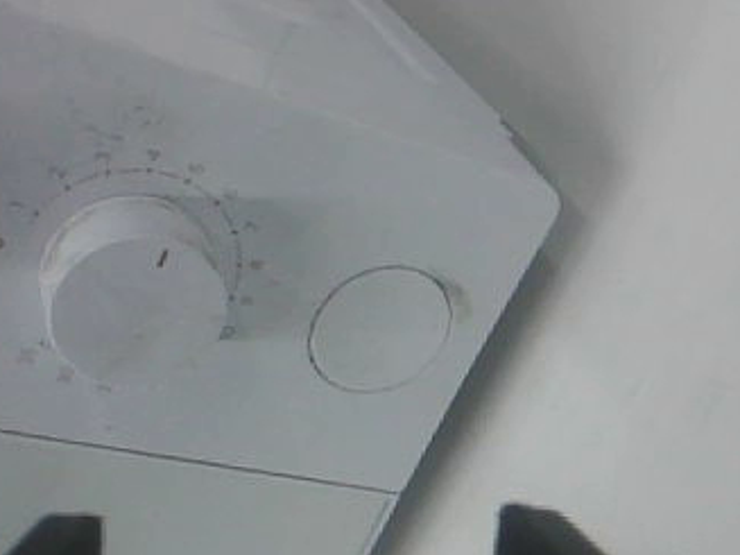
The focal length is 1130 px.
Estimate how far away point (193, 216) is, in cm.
23.5
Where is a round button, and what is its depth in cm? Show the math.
Pixel: (381, 327)
Edge pixels: (327, 381), (431, 277)
Apparent size = sqrt((431 - 327)^2 + (381 - 277)^2) = 147 px
Physical size: about 3.5 cm
Distance = focal length * physical size / apparent size = 1130 * 3.5 / 147 = 26.9 cm
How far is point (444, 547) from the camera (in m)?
0.298
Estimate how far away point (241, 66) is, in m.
0.235
